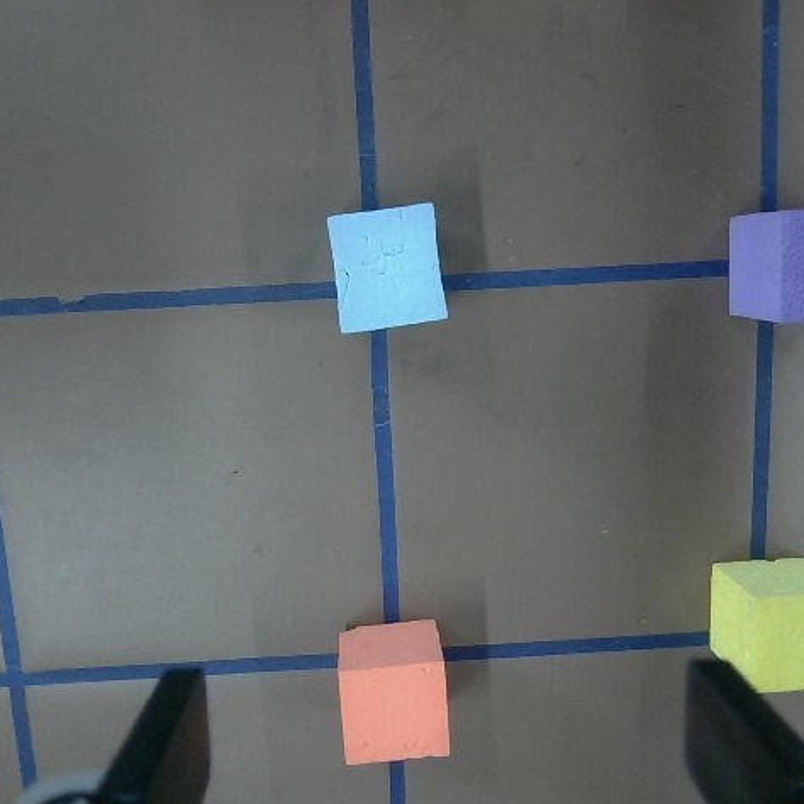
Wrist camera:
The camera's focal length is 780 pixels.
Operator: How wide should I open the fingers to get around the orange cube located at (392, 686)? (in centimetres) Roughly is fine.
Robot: roughly 6 centimetres
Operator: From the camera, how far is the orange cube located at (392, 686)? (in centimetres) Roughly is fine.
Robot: roughly 45 centimetres
